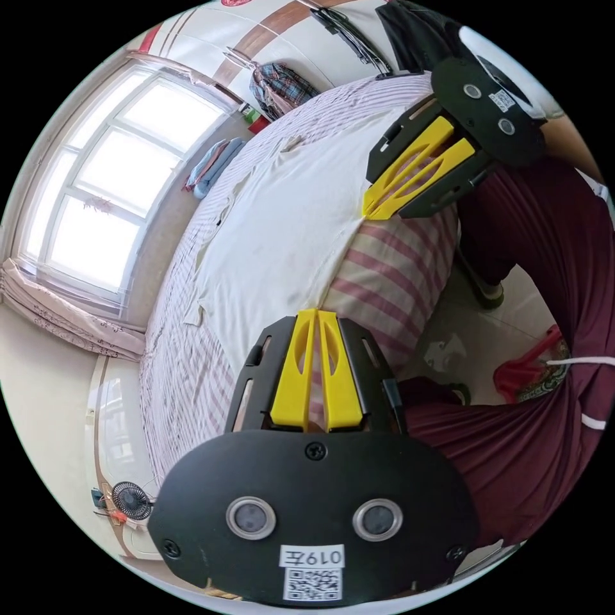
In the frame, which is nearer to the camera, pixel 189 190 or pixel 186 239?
pixel 186 239

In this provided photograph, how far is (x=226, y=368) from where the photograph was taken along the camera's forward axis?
33.9 centimetres

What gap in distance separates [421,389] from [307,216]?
34.9 cm

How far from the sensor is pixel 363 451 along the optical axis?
45 mm

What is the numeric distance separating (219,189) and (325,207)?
4.039 ft

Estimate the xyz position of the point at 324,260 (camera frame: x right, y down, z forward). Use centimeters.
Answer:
(1.8, -6.8, 23.0)

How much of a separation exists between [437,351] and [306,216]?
0.732 meters

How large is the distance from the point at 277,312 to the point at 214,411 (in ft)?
0.927

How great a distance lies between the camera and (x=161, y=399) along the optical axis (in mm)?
695

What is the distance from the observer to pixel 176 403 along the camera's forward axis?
0.527m

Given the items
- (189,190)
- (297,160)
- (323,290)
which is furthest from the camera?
(189,190)

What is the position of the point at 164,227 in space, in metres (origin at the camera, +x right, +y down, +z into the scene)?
(-1.704, -0.994, 1.570)

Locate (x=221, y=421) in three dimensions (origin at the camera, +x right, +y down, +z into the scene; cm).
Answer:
(-18.4, 22.7, 31.1)

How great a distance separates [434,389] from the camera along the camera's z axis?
0.822ft

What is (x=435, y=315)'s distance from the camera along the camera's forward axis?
2.262ft

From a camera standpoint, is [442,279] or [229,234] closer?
[442,279]

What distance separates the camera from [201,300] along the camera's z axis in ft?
1.674

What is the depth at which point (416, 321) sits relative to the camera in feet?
0.957

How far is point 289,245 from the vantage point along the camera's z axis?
0.292 m

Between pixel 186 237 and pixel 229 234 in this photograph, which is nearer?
pixel 229 234

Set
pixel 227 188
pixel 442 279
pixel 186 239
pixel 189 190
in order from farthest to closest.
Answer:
pixel 189 190
pixel 186 239
pixel 227 188
pixel 442 279

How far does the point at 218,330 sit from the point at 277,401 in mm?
376

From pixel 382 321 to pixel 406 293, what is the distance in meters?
0.054
